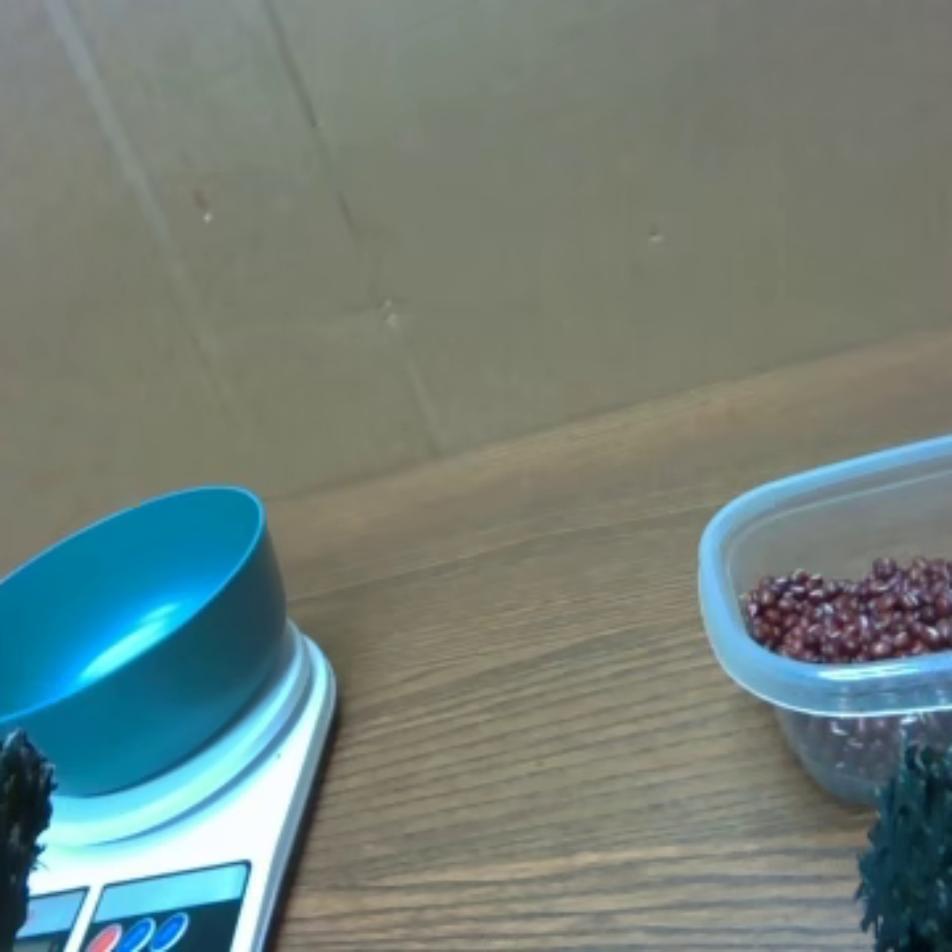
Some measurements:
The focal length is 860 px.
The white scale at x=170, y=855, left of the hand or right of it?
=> Pretty sure it's left.
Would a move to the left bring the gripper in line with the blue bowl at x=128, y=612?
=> yes
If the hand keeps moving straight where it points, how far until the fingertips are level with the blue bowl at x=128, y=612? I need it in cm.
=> Still 31.6 cm.
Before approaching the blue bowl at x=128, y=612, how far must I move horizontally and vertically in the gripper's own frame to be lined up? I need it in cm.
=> Move the gripper 18.7 cm to the left and 19.0 cm down.
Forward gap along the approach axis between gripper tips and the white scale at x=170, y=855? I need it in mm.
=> Estimated 173 mm.
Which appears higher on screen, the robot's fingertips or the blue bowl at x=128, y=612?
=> The blue bowl at x=128, y=612 is higher in the photo.
